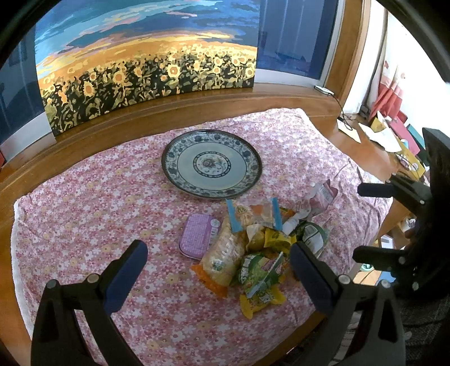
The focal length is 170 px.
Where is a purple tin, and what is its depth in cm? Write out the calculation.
Pixel: (198, 235)
Endpoints: (187, 257), (208, 214)
Size in the image = sqrt((208 - 187)^2 + (257 - 214)^2) = 48 px
True size ≈ 6.1 cm
Distance = focal length * true size / size in the image = 170 * 6.1 / 48 = 21.6 cm
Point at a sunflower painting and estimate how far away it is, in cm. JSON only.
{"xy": [146, 76], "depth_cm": 25.8}
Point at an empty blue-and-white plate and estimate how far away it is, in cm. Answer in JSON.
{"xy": [211, 163], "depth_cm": 30.7}
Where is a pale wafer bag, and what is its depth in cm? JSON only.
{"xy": [224, 260], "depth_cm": 17.1}
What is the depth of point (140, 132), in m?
0.30
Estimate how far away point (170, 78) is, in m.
0.29
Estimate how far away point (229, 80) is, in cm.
35.3
